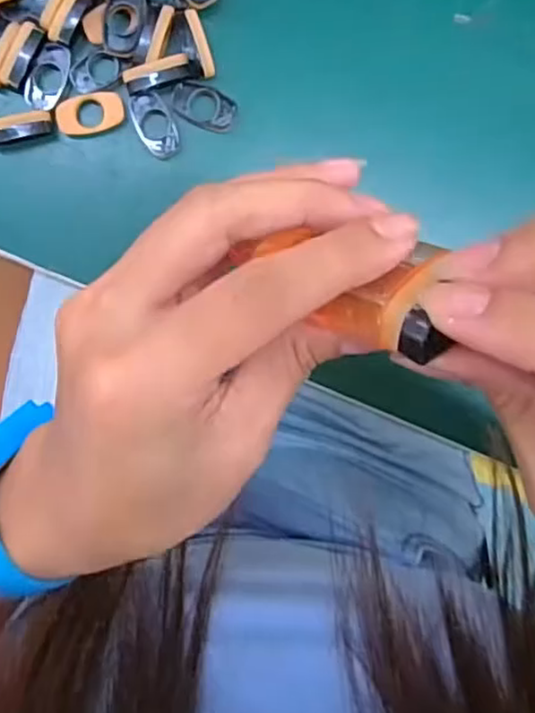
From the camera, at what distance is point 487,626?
25.1 cm

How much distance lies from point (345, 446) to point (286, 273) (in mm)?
315

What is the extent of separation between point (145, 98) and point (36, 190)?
73mm

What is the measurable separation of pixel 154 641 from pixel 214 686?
0.075ft

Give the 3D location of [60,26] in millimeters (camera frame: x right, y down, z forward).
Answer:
(-97, -155, 284)

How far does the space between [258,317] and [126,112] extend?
0.196 m

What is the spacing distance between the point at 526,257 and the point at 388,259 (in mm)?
29

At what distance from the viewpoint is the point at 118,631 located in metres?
0.237

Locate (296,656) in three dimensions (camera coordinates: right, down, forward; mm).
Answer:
(6, 91, 240)

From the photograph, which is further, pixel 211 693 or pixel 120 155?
pixel 120 155

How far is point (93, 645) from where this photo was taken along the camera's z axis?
23.2cm

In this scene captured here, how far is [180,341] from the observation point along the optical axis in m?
0.157

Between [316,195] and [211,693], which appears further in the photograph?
[211,693]

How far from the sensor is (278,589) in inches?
10.07

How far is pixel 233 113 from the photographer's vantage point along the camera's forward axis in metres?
0.319

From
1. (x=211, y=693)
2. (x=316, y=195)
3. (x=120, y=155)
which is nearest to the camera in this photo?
(x=316, y=195)

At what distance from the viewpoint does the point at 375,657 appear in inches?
9.45

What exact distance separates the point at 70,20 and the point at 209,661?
266 mm

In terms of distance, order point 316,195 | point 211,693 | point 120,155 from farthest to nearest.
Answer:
point 120,155 > point 211,693 > point 316,195

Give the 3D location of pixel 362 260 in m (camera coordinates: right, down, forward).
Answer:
(0.021, -0.024, 0.160)

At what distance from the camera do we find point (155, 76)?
29.7 centimetres

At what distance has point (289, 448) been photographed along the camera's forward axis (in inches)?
17.72
